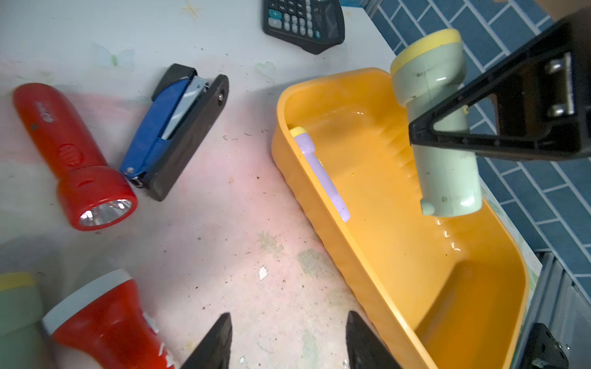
[request] Find the depth of the yellow tray located at (399,255). Report lengths in m. Roughly is fine.
[reply] Roughly 0.30 metres
[request] Which has the larger distance to the camera, the pale green flashlight located at (448,178) or the tabletop located at (224,239)?
[reply] The tabletop
[request] How far back from the lens is the spot at pixel (257,50), in m? Roughly is fine.
[reply] Roughly 0.34 metres
[request] Depth estimate for the spot at pixel (96,18), please. Report lengths in m. Roughly is fine.
[reply] Roughly 0.25 metres
[request] depth from camera for the spot at pixel (314,116)
Report lengths in m. Roughly is fine.
[reply] Roughly 0.31 metres
